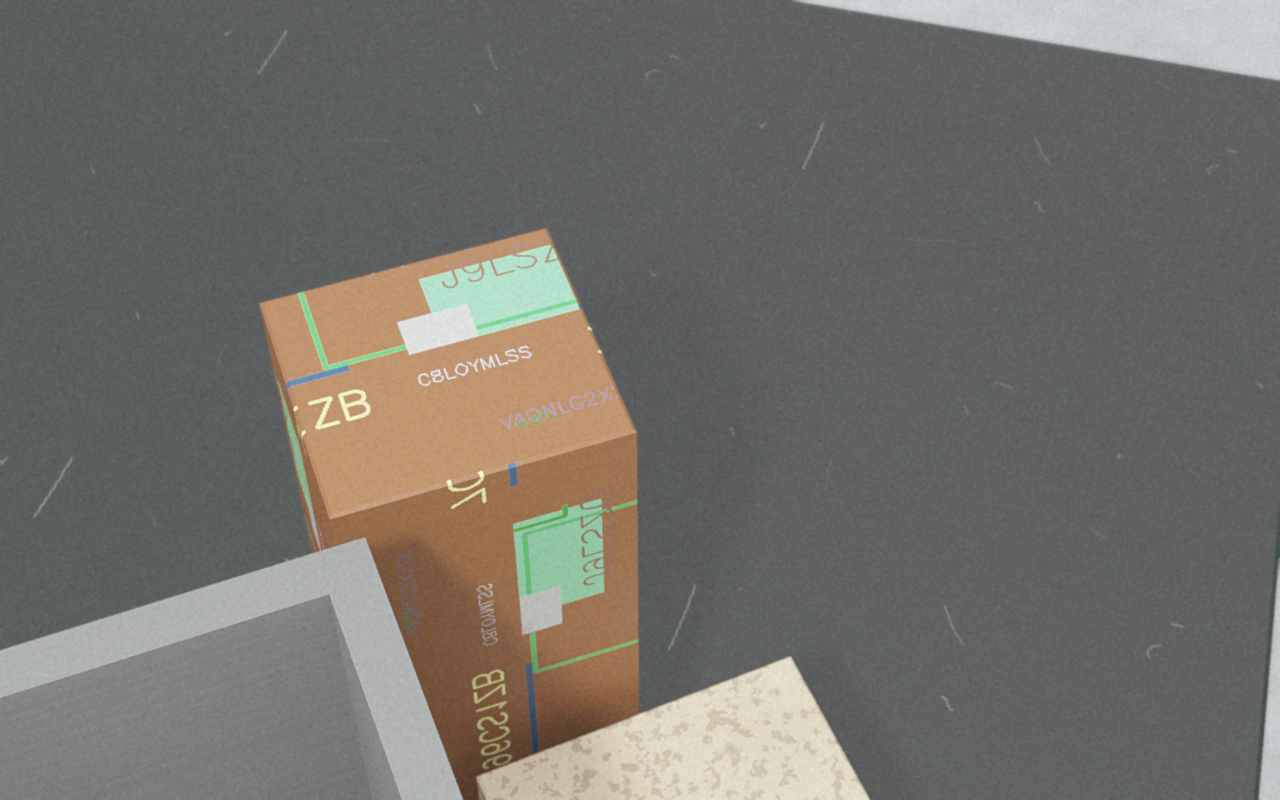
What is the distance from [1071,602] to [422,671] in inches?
9.90

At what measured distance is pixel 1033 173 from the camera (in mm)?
830

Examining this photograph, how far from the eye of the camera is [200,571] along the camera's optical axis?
722 millimetres

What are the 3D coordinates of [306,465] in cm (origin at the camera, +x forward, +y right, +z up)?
(52.3, -7.9, -1.5)

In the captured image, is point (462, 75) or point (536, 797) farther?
point (462, 75)

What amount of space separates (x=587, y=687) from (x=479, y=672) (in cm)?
3.7

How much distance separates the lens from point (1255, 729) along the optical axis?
2.247 ft

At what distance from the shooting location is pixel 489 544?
1.705 ft

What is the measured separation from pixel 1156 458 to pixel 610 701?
0.246m

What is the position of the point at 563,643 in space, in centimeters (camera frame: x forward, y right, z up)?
(56.5, -1.9, -6.2)

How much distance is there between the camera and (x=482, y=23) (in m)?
0.882

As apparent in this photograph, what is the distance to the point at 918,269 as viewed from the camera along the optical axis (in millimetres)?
801

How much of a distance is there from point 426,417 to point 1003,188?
377 millimetres

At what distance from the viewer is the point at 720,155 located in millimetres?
836

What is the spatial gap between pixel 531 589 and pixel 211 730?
9.6 cm

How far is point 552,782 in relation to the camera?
0.580 m

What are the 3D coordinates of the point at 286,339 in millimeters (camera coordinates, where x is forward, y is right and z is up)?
(522, -83, 14)

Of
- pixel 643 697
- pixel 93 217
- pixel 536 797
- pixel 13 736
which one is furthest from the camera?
pixel 93 217

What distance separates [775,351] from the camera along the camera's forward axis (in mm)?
778

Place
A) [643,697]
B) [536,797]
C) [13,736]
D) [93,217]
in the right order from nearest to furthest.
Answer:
1. [13,736]
2. [536,797]
3. [643,697]
4. [93,217]

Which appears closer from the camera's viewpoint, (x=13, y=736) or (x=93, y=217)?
(x=13, y=736)

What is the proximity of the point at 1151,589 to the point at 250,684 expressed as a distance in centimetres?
35.1

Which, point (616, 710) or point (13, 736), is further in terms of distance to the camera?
point (616, 710)
